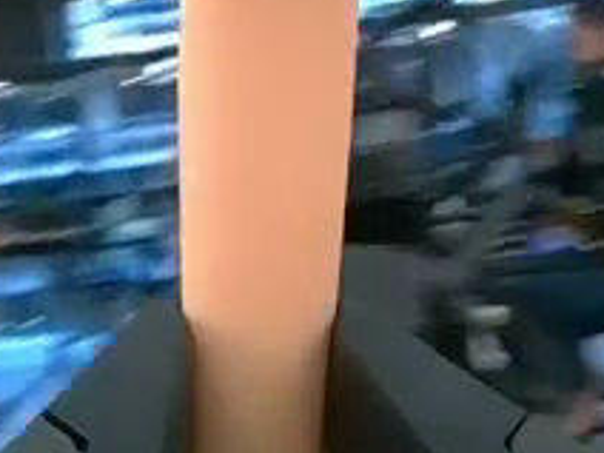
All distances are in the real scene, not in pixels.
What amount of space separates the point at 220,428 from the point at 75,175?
4360 millimetres

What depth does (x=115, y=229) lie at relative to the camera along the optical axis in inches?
168.13

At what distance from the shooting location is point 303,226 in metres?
0.09

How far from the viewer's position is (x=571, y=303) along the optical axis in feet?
8.13

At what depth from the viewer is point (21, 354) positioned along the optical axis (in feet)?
14.21

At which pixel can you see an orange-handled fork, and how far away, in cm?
(269,175), 9.1 cm

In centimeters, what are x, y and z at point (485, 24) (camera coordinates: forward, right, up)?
(425.2, 80.7, 91.1)

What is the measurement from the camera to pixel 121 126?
14.448 ft

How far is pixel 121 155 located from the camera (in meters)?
4.41

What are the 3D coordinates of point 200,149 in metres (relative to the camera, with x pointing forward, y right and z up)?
(0.091, -0.010, 0.008)

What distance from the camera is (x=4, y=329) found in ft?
14.25

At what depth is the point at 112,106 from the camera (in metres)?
4.40
